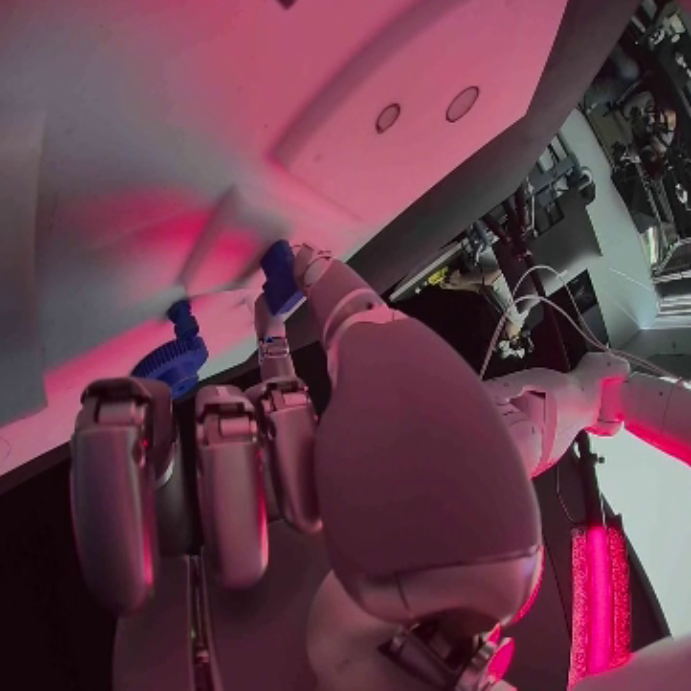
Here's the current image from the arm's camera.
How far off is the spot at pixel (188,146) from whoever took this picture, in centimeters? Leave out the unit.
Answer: 5.7
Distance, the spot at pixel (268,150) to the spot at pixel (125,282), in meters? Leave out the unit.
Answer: 0.070
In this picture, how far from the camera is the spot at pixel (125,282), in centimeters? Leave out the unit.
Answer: 7.9
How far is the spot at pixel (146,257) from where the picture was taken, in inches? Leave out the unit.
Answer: 3.1
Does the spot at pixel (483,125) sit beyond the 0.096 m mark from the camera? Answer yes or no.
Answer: yes
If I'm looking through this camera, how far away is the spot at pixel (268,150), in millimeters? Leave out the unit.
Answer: 79
